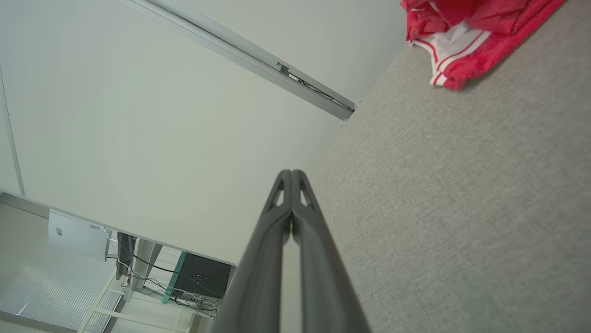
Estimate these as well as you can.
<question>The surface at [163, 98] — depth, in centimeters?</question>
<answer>roughly 69.6 cm</answer>
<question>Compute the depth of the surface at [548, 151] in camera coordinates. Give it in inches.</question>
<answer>roughly 5.0 in</answer>
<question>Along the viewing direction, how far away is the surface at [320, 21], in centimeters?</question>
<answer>roughly 57.0 cm</answer>
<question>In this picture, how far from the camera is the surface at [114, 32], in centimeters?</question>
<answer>roughly 58.9 cm</answer>
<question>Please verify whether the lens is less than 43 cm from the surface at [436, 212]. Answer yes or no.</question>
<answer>yes</answer>
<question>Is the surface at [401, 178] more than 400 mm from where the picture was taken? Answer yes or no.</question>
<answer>no</answer>
